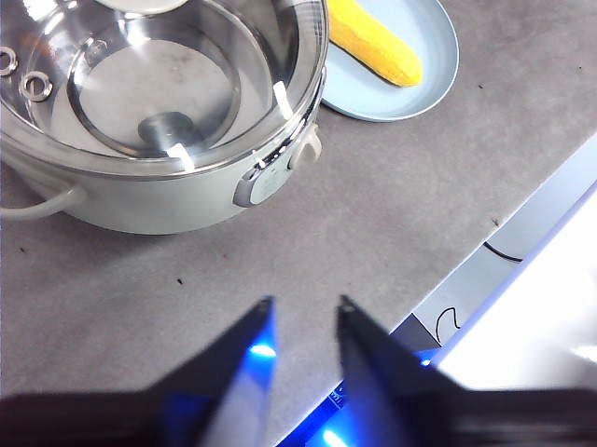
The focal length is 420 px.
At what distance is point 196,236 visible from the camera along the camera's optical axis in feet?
1.230

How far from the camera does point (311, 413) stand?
1.184 ft

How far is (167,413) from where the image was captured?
7.9cm

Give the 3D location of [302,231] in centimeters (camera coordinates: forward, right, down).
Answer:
(39.6, -0.2, 0.7)

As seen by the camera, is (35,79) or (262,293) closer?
(35,79)

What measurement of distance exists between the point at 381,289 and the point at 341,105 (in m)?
0.186

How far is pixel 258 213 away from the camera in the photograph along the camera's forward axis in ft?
1.285

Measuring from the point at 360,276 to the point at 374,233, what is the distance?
4.5 centimetres

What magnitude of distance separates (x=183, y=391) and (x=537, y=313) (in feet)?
1.363

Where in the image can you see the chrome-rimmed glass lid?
[187, 84]

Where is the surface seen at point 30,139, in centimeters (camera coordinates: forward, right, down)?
(23.5, -15.2, -4.7)

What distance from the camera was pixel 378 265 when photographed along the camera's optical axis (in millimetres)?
402

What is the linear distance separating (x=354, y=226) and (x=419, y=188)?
83 millimetres

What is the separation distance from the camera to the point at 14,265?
1.124ft

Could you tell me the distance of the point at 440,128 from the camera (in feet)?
1.499

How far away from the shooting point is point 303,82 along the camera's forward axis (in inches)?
11.41

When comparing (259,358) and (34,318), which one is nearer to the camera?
(259,358)

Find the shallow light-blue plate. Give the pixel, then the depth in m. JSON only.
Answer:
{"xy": [425, 88], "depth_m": 0.457}

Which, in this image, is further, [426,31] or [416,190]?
[426,31]
